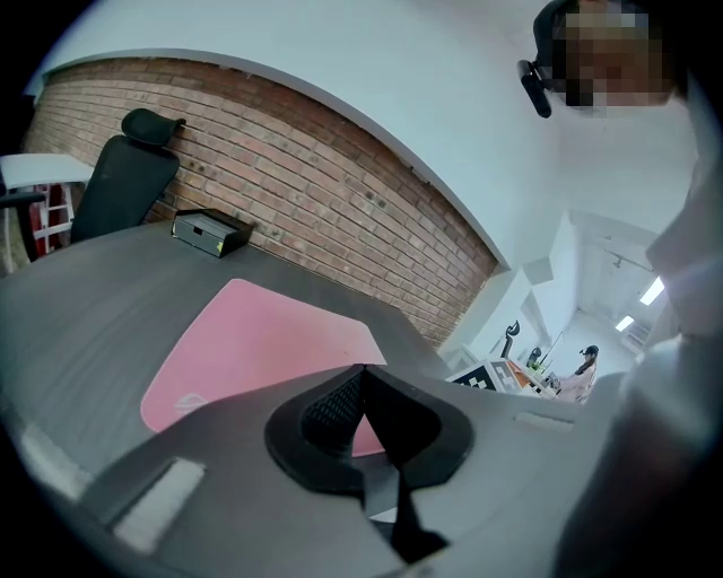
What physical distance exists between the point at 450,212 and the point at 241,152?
108.2 cm

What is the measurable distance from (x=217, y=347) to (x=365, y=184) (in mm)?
783

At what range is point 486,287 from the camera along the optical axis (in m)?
1.204

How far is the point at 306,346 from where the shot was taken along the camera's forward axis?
1.140 ft

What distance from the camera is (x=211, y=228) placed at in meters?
0.420

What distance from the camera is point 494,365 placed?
175mm

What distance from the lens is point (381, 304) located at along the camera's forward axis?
3.032ft

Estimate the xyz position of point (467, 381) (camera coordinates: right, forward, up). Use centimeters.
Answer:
(13.2, 18.2, -12.4)

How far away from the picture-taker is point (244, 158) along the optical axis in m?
0.524

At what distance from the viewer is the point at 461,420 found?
0.047 metres

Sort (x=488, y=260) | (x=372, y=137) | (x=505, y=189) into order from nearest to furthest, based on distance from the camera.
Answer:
(x=372, y=137)
(x=505, y=189)
(x=488, y=260)

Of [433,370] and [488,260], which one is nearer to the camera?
[433,370]

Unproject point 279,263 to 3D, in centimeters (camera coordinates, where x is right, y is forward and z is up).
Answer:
(-35.2, 66.8, 8.9)

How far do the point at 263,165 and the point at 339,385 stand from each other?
2.735 feet

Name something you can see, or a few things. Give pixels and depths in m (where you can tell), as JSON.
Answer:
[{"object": "dark box", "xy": [210, 233], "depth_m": 0.399}, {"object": "black office chair", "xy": [119, 181]}]

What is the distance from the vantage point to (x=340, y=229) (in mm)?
760

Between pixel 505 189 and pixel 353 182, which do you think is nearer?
pixel 353 182
